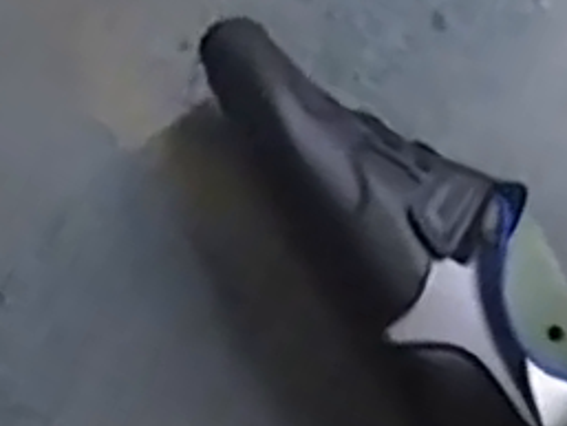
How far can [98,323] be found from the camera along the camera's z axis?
55.7 cm

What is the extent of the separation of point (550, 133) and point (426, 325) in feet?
0.431

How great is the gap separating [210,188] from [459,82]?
121mm

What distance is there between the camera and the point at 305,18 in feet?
1.895

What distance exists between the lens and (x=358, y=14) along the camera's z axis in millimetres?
575

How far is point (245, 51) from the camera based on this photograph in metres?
0.521

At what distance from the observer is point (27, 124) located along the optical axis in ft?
1.918

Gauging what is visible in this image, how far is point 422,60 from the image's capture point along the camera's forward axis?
56.9cm

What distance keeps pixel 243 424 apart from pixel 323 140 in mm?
128

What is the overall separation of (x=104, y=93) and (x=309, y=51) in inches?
3.70

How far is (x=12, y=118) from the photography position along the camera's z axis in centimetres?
58.7

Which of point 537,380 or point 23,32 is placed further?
point 23,32

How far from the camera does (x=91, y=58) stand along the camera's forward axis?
0.590 m

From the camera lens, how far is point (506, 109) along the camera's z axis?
56.0cm

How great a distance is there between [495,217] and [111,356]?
17.7 centimetres

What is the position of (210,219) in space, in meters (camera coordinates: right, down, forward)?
(-0.032, 0.003, 0.568)

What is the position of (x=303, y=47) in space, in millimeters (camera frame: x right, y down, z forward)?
(9, -75, 576)

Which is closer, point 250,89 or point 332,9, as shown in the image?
point 250,89

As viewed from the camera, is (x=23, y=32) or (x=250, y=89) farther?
(x=23, y=32)

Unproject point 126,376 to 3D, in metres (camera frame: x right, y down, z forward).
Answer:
(-0.065, 0.068, 0.547)

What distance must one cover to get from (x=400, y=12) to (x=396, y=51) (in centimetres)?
1.9
